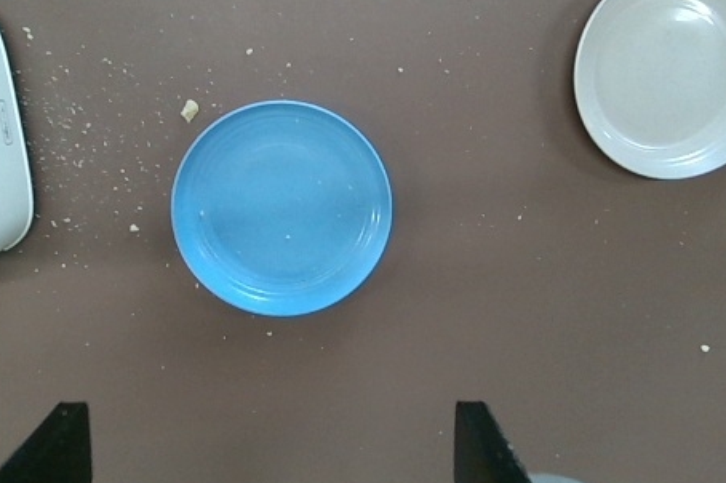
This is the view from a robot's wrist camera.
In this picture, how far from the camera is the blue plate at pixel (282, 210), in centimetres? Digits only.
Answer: 57.6
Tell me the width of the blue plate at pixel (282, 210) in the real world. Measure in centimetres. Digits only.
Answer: 19.8
